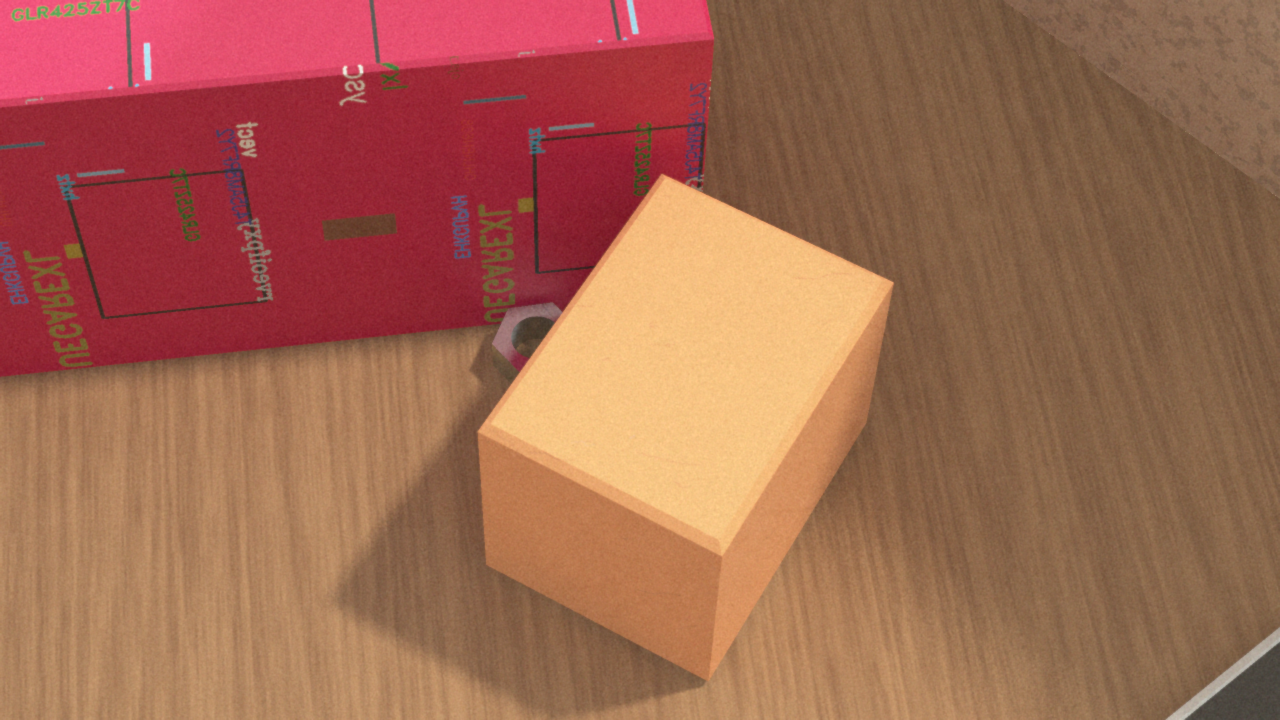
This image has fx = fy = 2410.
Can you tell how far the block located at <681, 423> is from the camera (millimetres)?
344 mm.
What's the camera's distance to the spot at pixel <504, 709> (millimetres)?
366 mm.
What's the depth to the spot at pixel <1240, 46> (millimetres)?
405 mm.
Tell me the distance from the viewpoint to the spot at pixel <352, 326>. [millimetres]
397 mm.
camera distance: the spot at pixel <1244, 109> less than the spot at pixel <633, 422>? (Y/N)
N.
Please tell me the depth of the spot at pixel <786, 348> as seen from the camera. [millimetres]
351 mm.
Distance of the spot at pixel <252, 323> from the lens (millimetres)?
393 mm.
